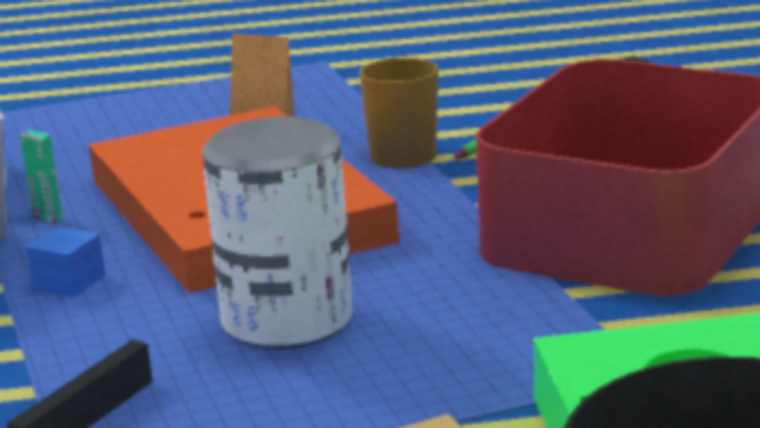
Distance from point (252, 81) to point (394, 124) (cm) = 13.6 cm
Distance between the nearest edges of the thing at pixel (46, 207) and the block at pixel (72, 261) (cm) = 7.3 cm
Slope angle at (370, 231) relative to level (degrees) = 90 degrees
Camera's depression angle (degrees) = 23 degrees
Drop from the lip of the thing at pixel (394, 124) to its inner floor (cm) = 6.0 cm
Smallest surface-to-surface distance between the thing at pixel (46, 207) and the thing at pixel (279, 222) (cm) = 18.9 cm
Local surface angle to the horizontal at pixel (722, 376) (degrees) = 89 degrees
